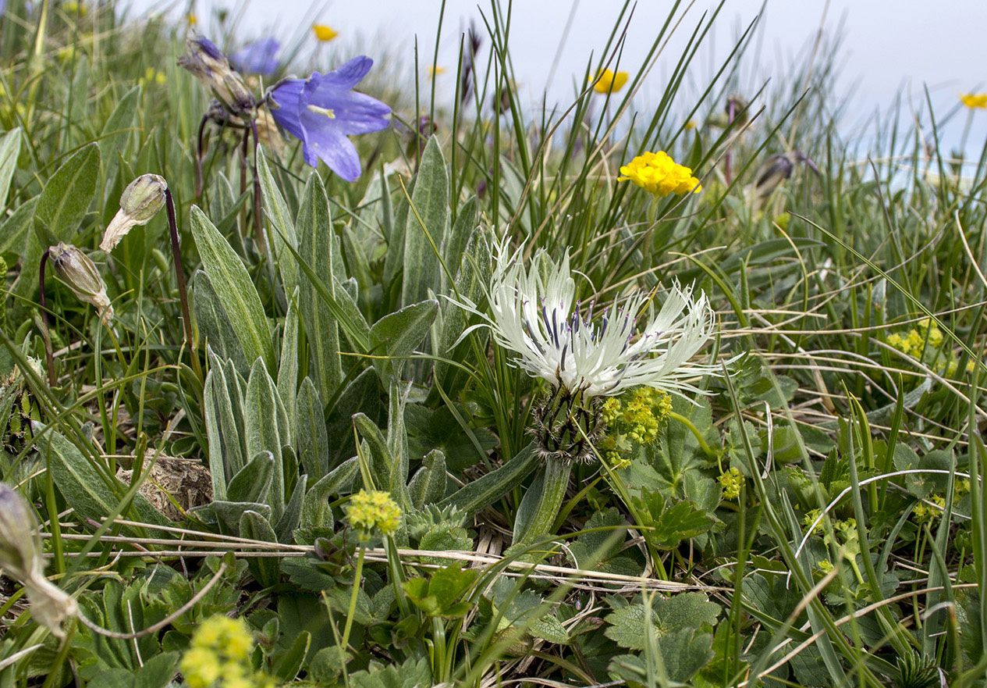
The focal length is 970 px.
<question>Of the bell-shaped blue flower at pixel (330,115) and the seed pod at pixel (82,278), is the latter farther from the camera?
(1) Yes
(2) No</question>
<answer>(2) No</answer>
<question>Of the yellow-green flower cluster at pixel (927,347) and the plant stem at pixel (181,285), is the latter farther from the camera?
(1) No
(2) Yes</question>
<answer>(1) No</answer>
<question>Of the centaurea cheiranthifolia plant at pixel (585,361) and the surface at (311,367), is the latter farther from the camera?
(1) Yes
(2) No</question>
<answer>(1) Yes</answer>
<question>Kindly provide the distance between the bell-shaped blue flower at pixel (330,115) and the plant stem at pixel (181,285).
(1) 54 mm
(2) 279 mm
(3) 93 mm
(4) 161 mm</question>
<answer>(3) 93 mm</answer>
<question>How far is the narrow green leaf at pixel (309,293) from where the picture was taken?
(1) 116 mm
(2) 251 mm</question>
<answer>(2) 251 mm</answer>
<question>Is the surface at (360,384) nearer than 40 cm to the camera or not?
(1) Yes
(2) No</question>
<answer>(1) Yes</answer>
